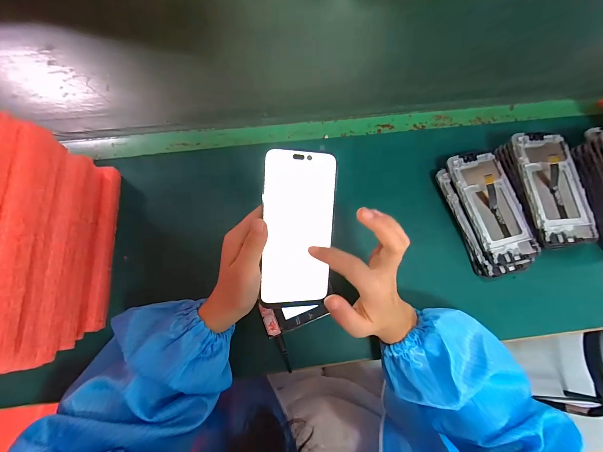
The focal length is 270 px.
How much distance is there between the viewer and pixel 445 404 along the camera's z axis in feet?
0.850

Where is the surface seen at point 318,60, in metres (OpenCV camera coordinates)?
(0.046, -0.458, 0.760)

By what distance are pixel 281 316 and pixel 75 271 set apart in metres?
0.223

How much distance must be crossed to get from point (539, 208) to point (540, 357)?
1015mm

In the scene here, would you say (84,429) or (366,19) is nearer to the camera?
(84,429)

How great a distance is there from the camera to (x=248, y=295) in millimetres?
263

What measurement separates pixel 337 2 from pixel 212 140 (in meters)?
0.525

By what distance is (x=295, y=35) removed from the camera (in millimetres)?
711

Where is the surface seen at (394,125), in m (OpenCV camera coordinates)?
(0.143, -0.155, 0.426)

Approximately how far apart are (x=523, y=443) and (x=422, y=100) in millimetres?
814

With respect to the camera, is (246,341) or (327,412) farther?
(246,341)

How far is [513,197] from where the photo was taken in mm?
376

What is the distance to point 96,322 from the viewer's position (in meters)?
0.313

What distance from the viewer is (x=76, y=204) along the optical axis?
11.41 inches

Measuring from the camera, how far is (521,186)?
1.236 ft

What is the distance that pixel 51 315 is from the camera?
248 mm

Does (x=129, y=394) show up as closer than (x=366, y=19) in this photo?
Yes

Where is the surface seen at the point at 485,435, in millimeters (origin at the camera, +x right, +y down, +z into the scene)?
(180, 206, 267)

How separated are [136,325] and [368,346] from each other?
26.1 cm

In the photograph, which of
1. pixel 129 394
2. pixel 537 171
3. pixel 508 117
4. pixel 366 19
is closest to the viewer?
pixel 129 394

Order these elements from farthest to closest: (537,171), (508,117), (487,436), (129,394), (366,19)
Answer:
(366,19)
(508,117)
(537,171)
(487,436)
(129,394)

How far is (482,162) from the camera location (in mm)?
389

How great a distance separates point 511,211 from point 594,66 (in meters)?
0.943
